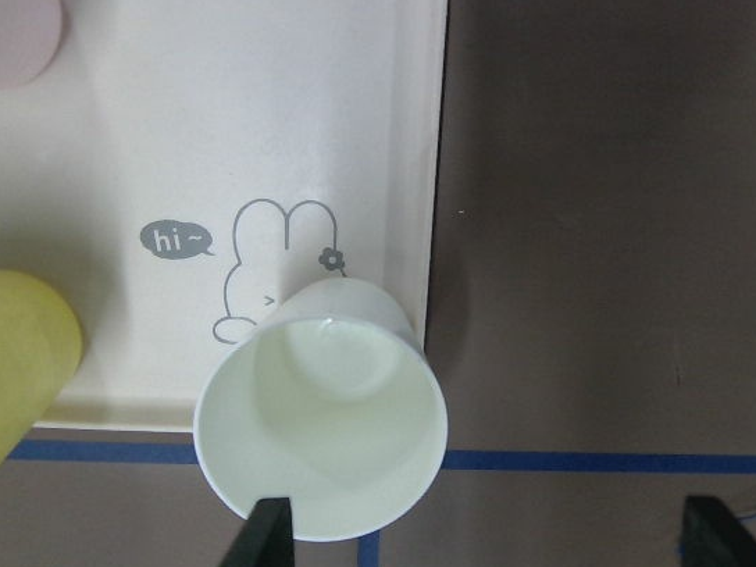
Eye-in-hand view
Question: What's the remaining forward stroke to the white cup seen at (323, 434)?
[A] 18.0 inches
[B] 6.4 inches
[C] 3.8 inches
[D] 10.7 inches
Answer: C

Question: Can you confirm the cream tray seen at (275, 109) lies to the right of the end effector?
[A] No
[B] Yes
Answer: A

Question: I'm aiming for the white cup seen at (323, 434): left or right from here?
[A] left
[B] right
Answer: A

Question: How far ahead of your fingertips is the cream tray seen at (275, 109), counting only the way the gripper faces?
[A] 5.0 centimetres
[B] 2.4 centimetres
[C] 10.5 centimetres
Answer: C

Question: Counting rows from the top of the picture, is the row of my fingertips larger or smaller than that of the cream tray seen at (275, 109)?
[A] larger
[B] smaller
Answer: A

